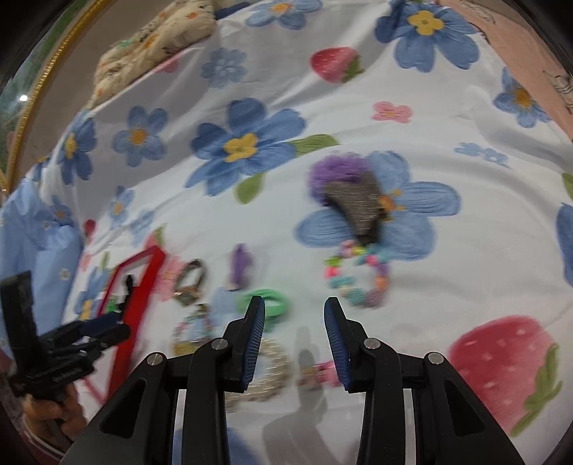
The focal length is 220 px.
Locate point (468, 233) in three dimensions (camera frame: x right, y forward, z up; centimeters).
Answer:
(16.6, 15.7, 1.2)

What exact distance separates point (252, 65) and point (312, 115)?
0.191 meters

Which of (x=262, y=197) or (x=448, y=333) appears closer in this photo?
(x=448, y=333)

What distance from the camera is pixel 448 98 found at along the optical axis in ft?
0.864

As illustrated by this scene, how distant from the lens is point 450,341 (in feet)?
0.380

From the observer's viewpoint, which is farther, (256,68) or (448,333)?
(256,68)

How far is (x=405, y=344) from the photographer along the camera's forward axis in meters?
0.132

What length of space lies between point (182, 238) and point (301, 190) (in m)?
0.211

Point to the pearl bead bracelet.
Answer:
(266, 371)

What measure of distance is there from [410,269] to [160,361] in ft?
0.589

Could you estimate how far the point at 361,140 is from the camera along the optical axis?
0.309 metres

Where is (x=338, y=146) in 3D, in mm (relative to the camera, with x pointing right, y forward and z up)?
(74, 318, 156)

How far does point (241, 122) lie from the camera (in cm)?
43.5

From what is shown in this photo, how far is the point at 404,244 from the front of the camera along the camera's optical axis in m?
0.177

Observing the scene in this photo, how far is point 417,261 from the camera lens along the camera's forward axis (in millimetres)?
163

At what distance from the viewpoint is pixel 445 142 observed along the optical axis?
0.249 meters

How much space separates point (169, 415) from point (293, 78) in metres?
0.541

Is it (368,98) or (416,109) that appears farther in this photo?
(368,98)
